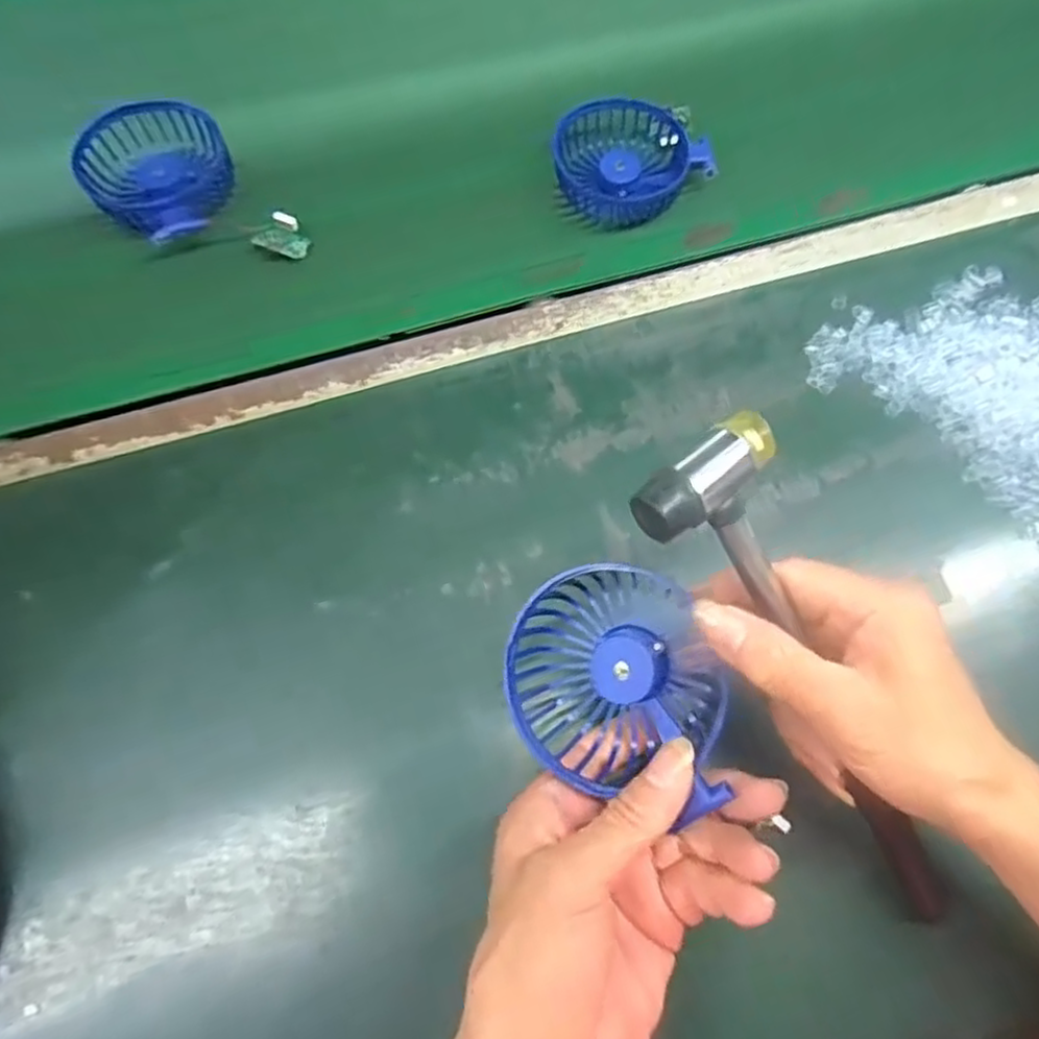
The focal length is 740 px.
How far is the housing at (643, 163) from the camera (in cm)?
49.5
